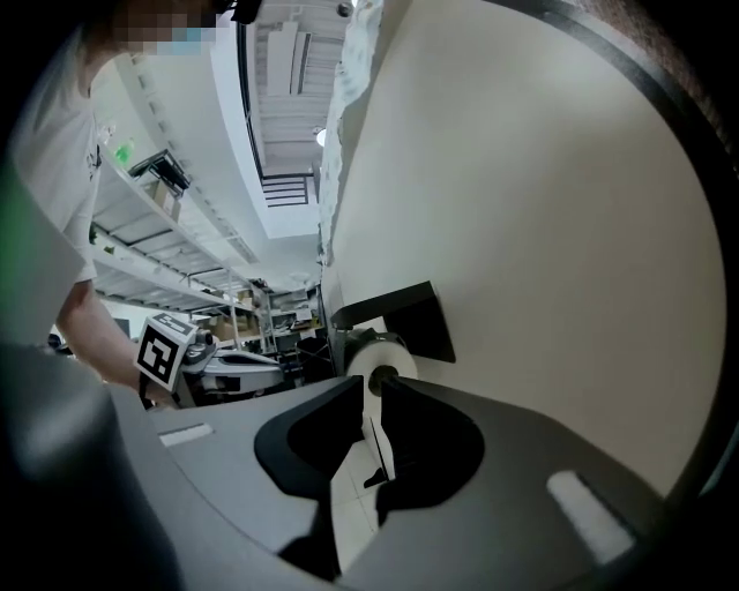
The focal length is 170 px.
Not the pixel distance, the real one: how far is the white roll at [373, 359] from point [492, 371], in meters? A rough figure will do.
0.12 meters

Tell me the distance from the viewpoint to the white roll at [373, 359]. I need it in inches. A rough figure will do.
7 inches

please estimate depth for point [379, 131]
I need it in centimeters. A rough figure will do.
23 centimeters

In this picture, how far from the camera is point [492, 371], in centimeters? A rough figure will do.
13 centimeters

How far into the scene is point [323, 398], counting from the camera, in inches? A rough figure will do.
3 inches

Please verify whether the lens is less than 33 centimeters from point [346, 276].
no

